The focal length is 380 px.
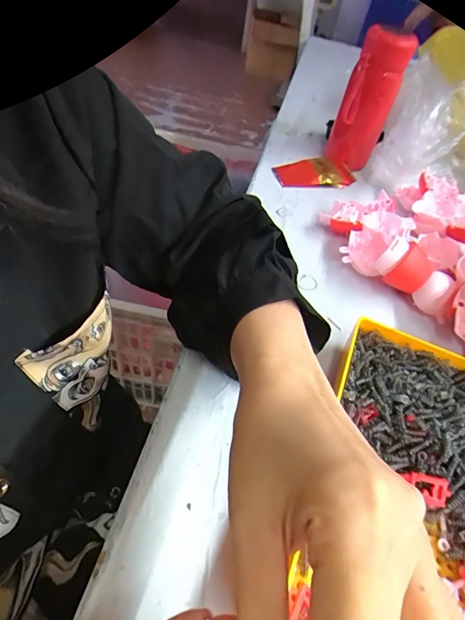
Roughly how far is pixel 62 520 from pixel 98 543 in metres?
0.04

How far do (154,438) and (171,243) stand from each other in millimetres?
148

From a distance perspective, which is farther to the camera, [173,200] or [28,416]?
[173,200]

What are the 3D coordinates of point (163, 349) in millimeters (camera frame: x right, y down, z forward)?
(-162, 93, 905)

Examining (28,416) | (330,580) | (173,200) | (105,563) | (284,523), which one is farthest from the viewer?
(173,200)

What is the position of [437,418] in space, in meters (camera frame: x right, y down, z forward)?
(0.149, 0.078, 0.277)

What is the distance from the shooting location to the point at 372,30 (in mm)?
492

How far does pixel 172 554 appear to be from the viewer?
0.756 feet

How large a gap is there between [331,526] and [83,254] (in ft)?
0.71

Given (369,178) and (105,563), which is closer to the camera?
(105,563)

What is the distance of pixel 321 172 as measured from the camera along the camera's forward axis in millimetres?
570

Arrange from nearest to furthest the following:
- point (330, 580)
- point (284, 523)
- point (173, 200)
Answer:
point (330, 580)
point (284, 523)
point (173, 200)

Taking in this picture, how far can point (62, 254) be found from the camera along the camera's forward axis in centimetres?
24.0

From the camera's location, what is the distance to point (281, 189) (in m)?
0.55

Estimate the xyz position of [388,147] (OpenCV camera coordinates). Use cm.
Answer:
(22.9, -23.8, 56.2)

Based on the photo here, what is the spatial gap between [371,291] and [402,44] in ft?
1.16

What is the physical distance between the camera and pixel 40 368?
270 millimetres

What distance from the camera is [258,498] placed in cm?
13.4

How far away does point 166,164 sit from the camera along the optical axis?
0.916 ft

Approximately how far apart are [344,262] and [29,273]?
331mm

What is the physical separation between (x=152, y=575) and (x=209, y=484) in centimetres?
6.1

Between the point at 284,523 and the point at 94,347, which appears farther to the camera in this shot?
the point at 94,347

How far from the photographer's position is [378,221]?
0.47 m
